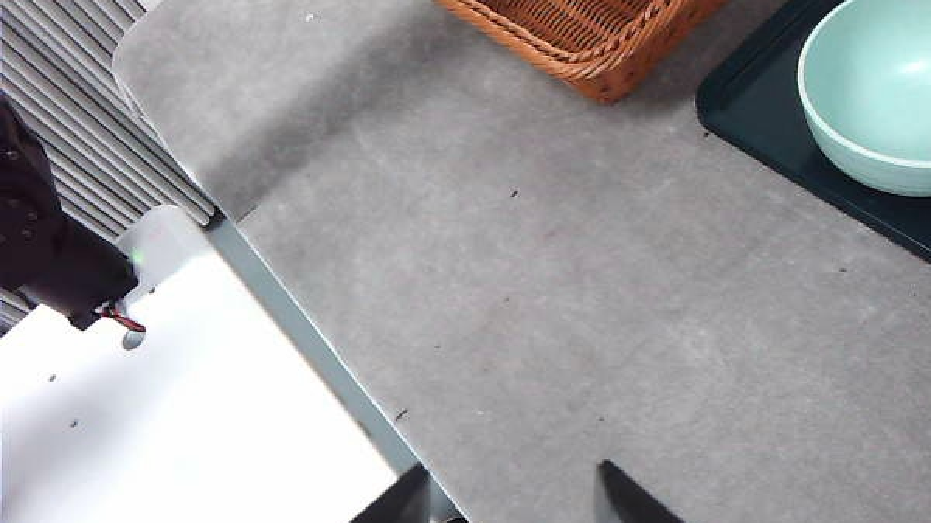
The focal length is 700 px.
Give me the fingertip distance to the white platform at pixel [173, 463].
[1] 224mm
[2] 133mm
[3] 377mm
[3] 377mm
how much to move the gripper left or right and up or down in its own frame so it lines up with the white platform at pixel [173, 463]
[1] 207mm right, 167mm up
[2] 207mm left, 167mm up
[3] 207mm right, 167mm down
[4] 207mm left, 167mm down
[4] 207mm left, 167mm down
